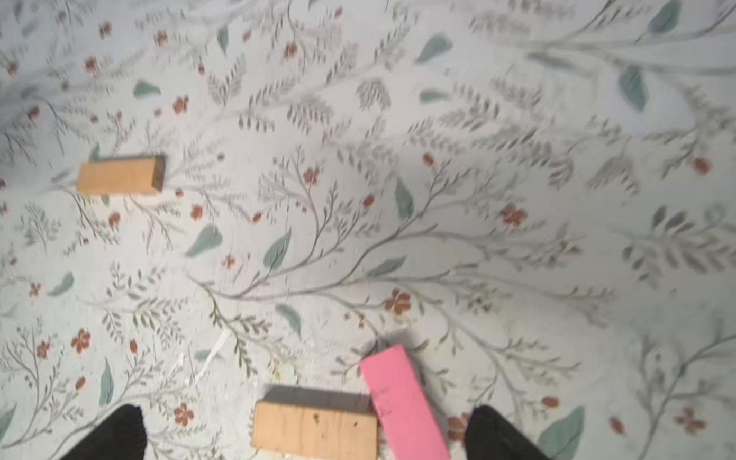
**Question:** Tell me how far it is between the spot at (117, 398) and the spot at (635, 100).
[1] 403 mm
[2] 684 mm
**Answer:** 1

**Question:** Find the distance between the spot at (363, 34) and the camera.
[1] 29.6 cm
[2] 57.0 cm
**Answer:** 1

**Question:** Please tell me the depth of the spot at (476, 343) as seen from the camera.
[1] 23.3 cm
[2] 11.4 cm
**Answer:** 1

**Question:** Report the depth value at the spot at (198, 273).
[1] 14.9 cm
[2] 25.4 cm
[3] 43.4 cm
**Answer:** 2

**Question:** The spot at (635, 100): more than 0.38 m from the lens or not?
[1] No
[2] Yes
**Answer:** 1

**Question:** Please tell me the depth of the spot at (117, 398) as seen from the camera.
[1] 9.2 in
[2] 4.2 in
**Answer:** 1

